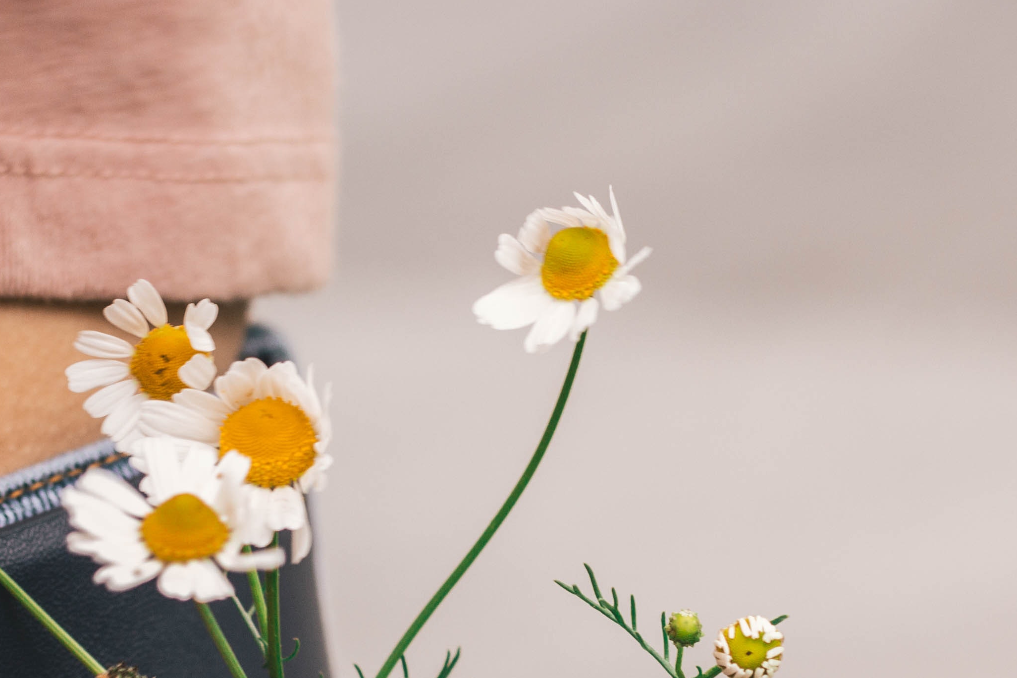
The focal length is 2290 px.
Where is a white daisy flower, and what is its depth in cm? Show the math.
Location: (171, 521)
Opposite edges: (66, 516), (266, 524)
Span in the image = √((266 - 66)² + (524 - 516)²) = 200 px
Physical span ≈ 2.0 cm
Distance = focal length × physical span / span in the image = 2290 × 2.0 / 200 = 22.9 cm
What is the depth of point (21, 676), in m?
0.263
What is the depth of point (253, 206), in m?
0.304
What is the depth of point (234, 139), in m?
0.301
